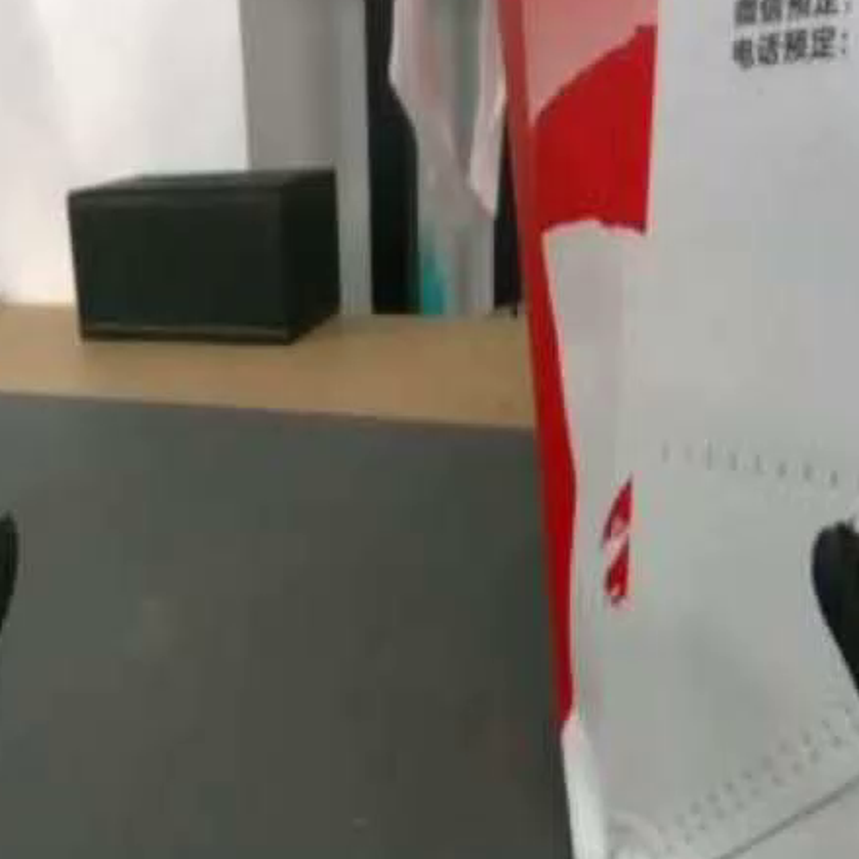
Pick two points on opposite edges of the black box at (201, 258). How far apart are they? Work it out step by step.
Actual size: about 22.9 cm
Edge pixels: (72, 263), (338, 254)
Size in pixels = sqrt((338 - 72)^2 + (263 - 254)^2) = 266 px
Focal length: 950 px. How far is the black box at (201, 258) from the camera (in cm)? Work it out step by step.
Depth = focal length * actual size / size in pixels = 950 * 22.9 / 266 = 81.8 cm
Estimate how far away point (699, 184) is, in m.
0.201
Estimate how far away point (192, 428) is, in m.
0.605
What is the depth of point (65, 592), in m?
0.428
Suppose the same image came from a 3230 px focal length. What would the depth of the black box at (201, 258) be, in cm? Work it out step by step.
Depth = focal length * actual size / size in pixels = 3230 * 22.9 / 266 = 278.1 cm
